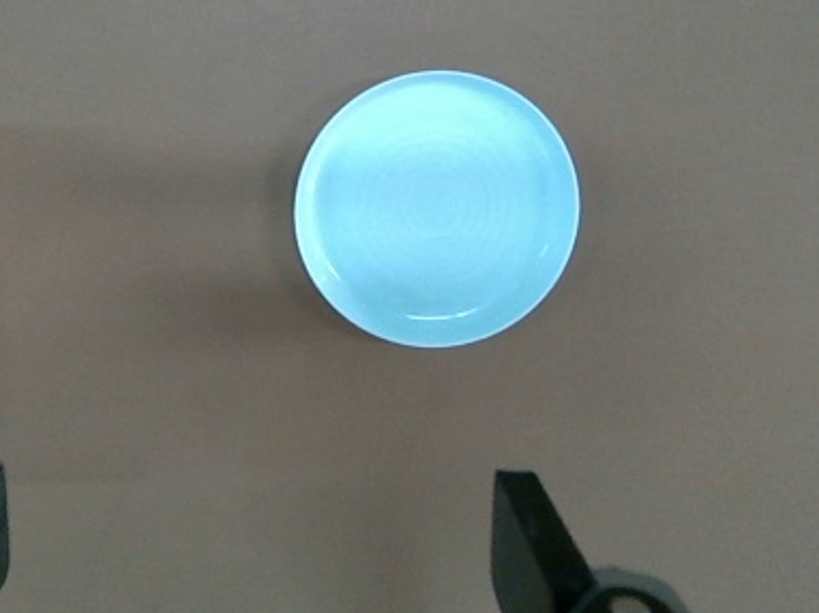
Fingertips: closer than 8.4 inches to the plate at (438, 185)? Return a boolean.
False
